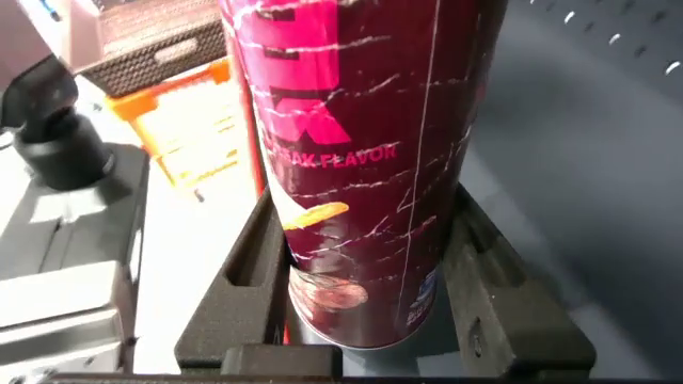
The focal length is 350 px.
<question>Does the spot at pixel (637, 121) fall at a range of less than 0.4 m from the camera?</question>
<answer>Yes.</answer>
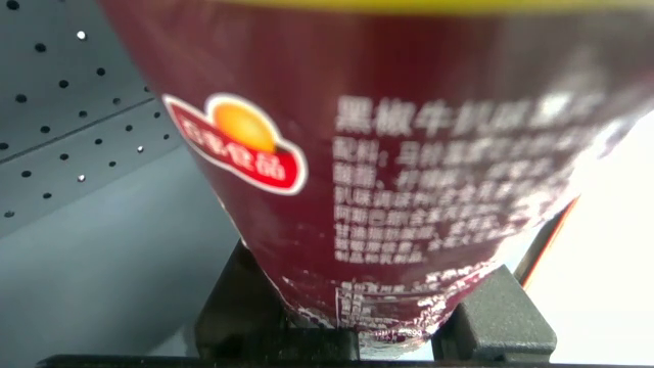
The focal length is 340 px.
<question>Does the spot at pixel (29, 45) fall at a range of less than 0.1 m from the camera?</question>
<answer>No.</answer>
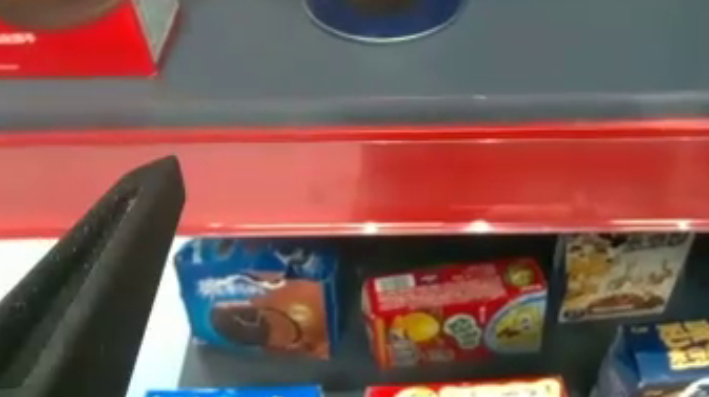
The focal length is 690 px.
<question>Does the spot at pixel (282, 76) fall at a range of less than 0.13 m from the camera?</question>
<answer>No.</answer>
